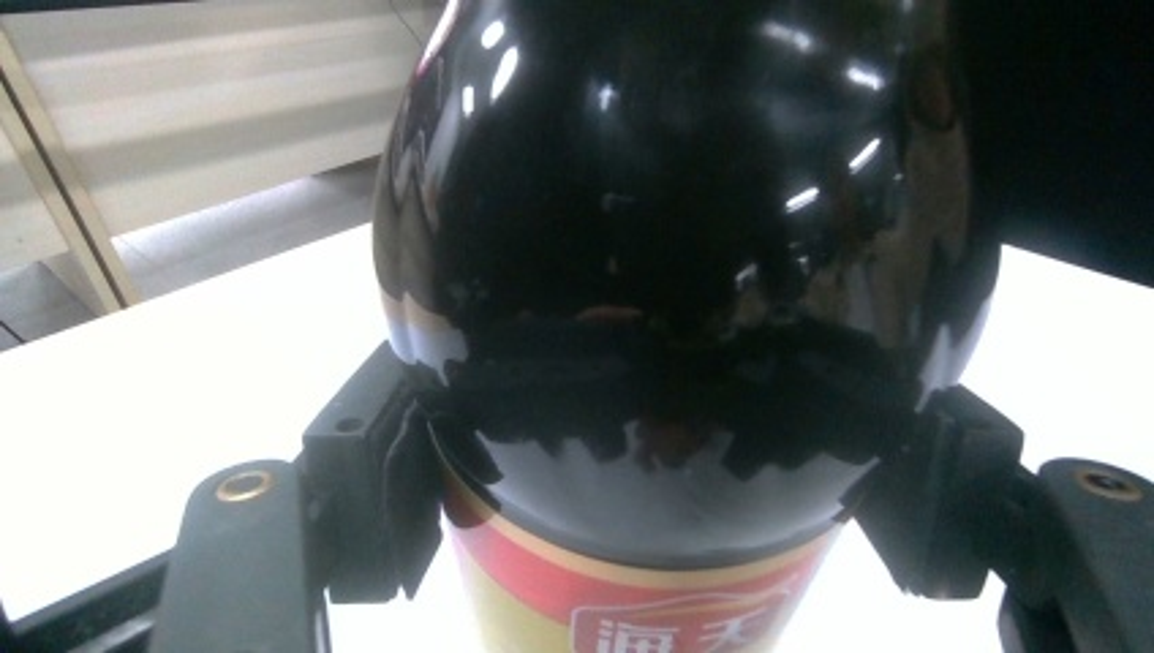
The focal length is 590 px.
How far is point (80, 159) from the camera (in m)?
1.121
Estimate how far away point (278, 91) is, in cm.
135.3
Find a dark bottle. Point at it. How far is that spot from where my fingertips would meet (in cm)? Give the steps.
Where the fingertips would meet: at (627, 366), depth ≈ 11.4 cm
Dark bottle: at (687, 251), depth ≈ 4.8 cm
Forward = object depth - fingertip depth = 4.8 - 11.4 = -6.6 cm
Right of the fingertips ≈ -0.1 cm
Down from the fingertips ≈ -1.4 cm
Total distance = √(forward² + right² + down²) = √((-6.6)² + (-0.1)² + (-1.4)²) = 6.7 cm
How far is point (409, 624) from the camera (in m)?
0.184
